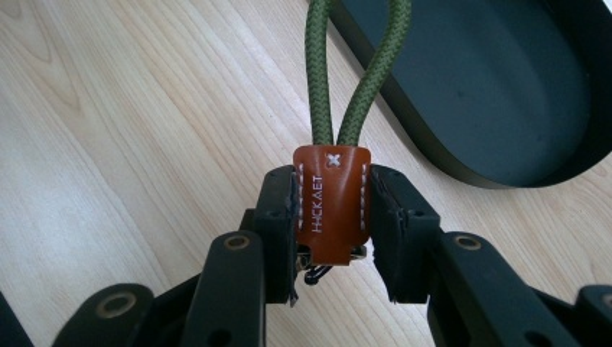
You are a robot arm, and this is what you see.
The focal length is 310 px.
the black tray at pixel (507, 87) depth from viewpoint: 23.3 centimeters.
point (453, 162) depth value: 20.2 centimeters.
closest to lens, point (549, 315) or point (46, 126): Point (549, 315).
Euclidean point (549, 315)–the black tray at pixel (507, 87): 23.1 centimeters.
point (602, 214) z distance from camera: 22.8 centimeters.
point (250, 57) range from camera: 22.5 centimeters.
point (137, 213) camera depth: 20.8 centimeters.
